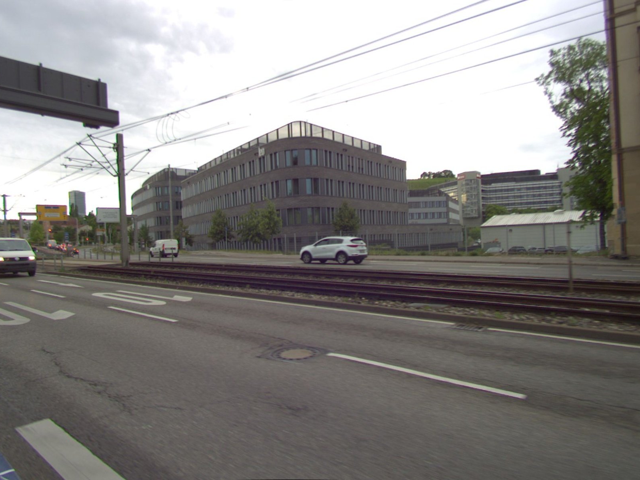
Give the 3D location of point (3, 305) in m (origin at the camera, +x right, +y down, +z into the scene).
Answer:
(-8.23, 1.64, 9.78)

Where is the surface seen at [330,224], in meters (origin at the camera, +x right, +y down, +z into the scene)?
(1.19, -1.91, 50.41)

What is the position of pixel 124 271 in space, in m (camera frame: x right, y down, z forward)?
(-10.37, 1.61, 20.43)

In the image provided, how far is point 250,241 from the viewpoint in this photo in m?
50.4

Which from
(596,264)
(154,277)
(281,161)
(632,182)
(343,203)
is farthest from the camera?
(343,203)

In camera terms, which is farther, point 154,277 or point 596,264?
point 596,264

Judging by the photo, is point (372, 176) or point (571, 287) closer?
point (571, 287)

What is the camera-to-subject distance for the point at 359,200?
58213mm

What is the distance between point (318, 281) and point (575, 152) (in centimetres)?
3616

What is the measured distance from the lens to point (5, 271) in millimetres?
18916

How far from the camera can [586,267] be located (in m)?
18.6

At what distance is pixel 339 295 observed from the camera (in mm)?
10640

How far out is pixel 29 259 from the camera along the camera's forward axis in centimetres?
1980

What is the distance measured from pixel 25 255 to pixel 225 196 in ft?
143

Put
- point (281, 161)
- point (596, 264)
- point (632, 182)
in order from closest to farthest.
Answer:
point (596, 264)
point (632, 182)
point (281, 161)

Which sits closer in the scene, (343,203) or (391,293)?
(391,293)

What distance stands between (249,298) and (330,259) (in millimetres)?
13505

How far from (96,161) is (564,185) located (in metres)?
39.4

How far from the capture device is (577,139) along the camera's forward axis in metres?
36.7

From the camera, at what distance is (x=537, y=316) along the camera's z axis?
7182 mm

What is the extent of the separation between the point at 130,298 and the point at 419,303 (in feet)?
25.4

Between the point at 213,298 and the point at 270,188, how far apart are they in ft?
139

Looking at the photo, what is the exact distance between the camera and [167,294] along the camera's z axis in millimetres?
11649
